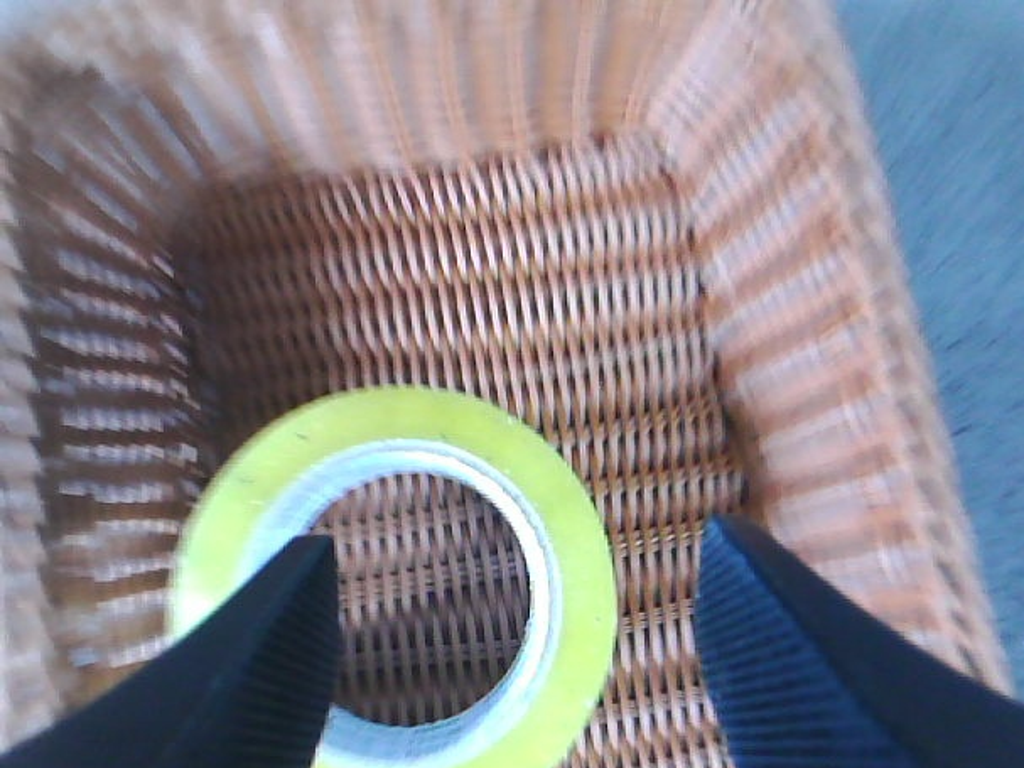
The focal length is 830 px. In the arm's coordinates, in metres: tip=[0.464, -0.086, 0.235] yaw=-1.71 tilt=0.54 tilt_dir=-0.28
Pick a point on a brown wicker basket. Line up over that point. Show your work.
Brown wicker basket: at (598, 218)
Spot straight below the gripper: (484, 558)
Error right in the image ≈ 0.033 m
Error up in the image ≈ 0.113 m
Image right, in the arm's axes = (cos(yaw), sin(yaw)) = (cos(-1.71), sin(-1.71)) = (-0.139, -0.990)
Image up, in the arm's axes = (-sin(yaw), cos(yaw)) = (0.990, -0.139)
Move = error right × image right + error up × image up = 0.033 × (-0.139, -0.990) + 0.113 × (0.990, -0.139) = (0.107, -0.048) m
Goal = tip + move = (0.464, -0.086) + (0.107, -0.048) = (0.571, -0.134) m
Length of the move = √(0.107² + (-0.048)²) = 0.117 m
Lined up already (within 0.02 m)? 0.117 ≥ 0.02, so no
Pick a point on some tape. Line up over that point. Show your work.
Tape: at (478, 758)
Spot straight below the gripper: (484, 558)
Error right in the image ≈ -0.002 m
Error up in the image ≈ -0.046 m
Image right, in the arm's axes = (cos(yaw), sin(yaw)) = (cos(-1.71), sin(-1.71)) = (-0.139, -0.990)
Image up, in the arm's axes = (-sin(yaw), cos(yaw)) = (0.990, -0.139)
Move = error right × image right + error up × image up = -0.002 × (-0.139, -0.990) + (-0.046) × (0.990, -0.139) = (-0.045, 0.008) m
Goal = tip + move = (0.464, -0.086) + (-0.045, 0.008) = (0.419, -0.078) m
Length of the move = √((-0.045)² + 0.008²) = 0.046 m
Lined up already (within 0.02 m)? 0.046 ≥ 0.02, so no
